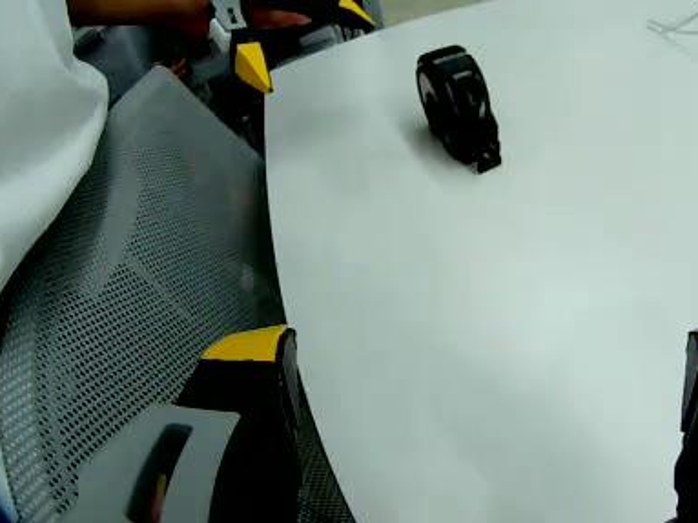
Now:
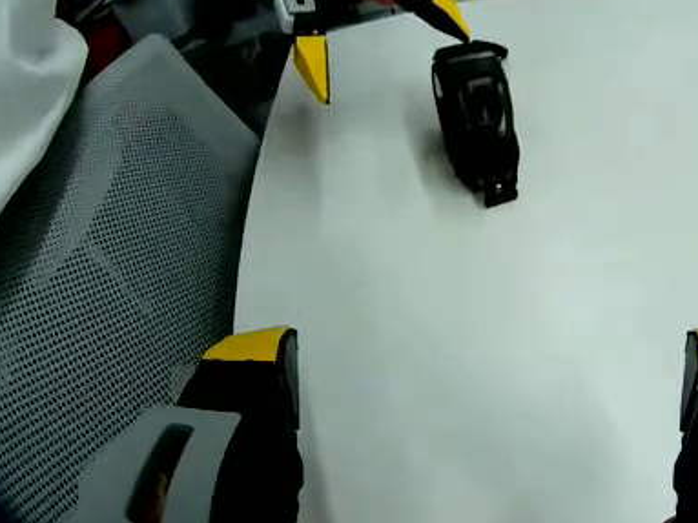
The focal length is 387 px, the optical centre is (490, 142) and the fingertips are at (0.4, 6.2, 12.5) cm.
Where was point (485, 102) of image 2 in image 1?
[469, 89]
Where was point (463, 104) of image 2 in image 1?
[451, 94]
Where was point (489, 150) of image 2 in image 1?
[473, 129]
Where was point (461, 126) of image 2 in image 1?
[450, 112]
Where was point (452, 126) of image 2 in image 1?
[440, 115]
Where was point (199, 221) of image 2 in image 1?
[223, 236]
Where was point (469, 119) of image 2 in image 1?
[456, 105]
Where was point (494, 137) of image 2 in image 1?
[476, 119]
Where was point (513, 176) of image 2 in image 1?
[496, 145]
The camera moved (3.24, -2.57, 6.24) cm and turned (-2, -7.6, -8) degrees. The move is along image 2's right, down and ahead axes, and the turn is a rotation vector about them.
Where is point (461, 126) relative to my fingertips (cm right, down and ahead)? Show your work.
Same point in image 1: (450, 112)
Lens distortion: small
Without the rotation = (450, 112) rotated by (2, 7.6, 8) degrees = (507, 97)
Parallax in x = 507 - 461 = 46 px
Pixels from centre = 507 - 490 = 17 px
Depth = (focal length * move right - pixels from centre * move ahead) / parallax = (387 * 3.24 - 17 * 6.24) / 46 = (1253.88 - 106.08) / 46 = 1147.8 / 46 = 25.0 cm
Right of the camera = (x - centre x) * depth / focal length = (461 - 490) * 25.0 / 387 = -1.9 cm
Down from the camera = (y - centre y) * depth / focal length = (126 - 142) * 25.0 / 387 = -1.0 cm
Offset = (right, down, depth) - fingertips = (-1.9, -1.0, 25.0) - (0.4, 6.2, 12.5) = (-2.3, -7.2, 12.5) cm
Between the fingers? no
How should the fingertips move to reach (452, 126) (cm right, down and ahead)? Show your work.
Same point in image 1: (440, 115)
Lens distortion: small
Without the rotation = (440, 115) rotated by (2, 7.6, 8) degrees = (497, 99)
Parallax in x = 497 - 452 = 45 px
Pixels from centre = 497 - 490 = 7 px
Depth = (focal length * move right - pixels from centre * move ahead) / parallax = (387 * 3.24 - 7 * 6.24) / 45 = (1253.88 - 43.68) / 45 = 1210.2 / 45 = 26.9 cm
Right of the camera = (x - centre x) * depth / focal length = (452 - 490) * 26.9 / 387 = -2.6 cm
Down from the camera = (y - centre y) * depth / focal length = (126 - 142) * 26.9 / 387 = -1.1 cm
Offset = (right, down, depth) - fingertips = (-2.6, -1.1, 26.9) - (0.4, 6.2, 12.5) = (-3.0, -7.3, 14.4) cm
Between the fingers? no
